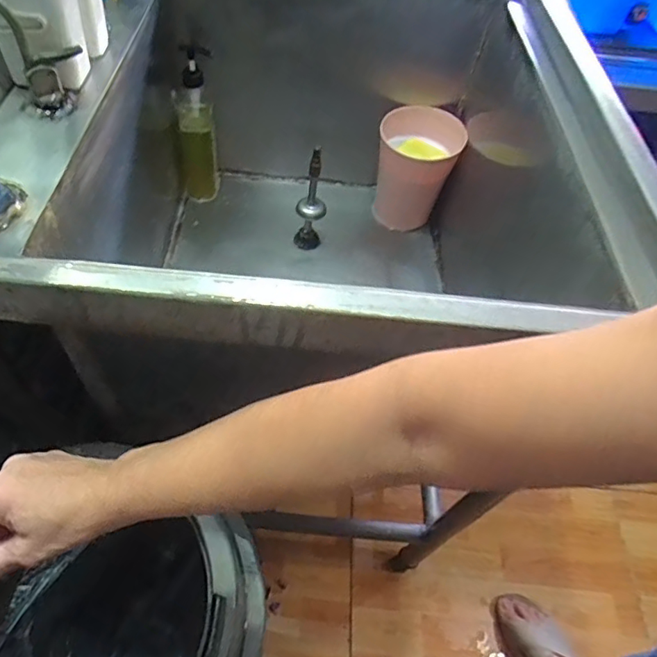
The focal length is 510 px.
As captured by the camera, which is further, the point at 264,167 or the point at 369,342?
the point at 264,167

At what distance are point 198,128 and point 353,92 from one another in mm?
329

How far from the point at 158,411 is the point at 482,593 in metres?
0.912

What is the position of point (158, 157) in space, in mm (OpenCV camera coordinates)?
(-323, -326, 937)

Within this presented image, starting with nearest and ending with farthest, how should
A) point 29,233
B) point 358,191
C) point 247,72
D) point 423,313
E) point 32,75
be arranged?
point 423,313
point 29,233
point 32,75
point 247,72
point 358,191

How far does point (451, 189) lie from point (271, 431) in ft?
2.652

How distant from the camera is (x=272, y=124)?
1.113m

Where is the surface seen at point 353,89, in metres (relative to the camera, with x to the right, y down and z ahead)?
(0.048, -0.483, 1.032)

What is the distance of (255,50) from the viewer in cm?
94.7

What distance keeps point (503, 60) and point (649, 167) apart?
0.441m

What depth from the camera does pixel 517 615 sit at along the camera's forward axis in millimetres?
1109

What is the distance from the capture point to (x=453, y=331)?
37.8 cm

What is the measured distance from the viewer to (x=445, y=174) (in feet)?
3.070

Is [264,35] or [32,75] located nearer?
[32,75]

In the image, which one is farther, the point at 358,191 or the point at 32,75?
the point at 358,191

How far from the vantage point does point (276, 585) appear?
1120mm

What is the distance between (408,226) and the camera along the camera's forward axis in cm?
105.8

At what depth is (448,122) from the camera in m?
0.961

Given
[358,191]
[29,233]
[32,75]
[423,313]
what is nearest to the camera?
[423,313]

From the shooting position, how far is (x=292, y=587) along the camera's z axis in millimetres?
1113

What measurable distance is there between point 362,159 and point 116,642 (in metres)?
1.035

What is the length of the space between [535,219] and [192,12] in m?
0.664

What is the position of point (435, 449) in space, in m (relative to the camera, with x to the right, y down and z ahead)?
(0.058, 0.067, 0.292)
